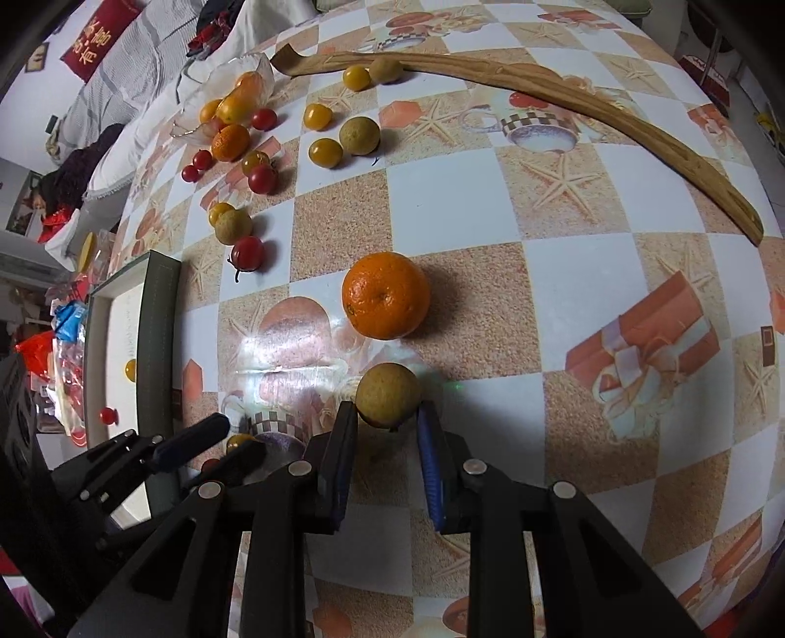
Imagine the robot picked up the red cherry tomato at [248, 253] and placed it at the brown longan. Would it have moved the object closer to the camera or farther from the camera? closer
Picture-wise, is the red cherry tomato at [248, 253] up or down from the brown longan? up
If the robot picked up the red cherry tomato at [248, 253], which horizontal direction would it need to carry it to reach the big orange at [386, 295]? right
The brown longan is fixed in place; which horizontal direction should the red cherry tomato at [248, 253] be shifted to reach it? right
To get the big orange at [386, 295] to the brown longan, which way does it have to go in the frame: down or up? down
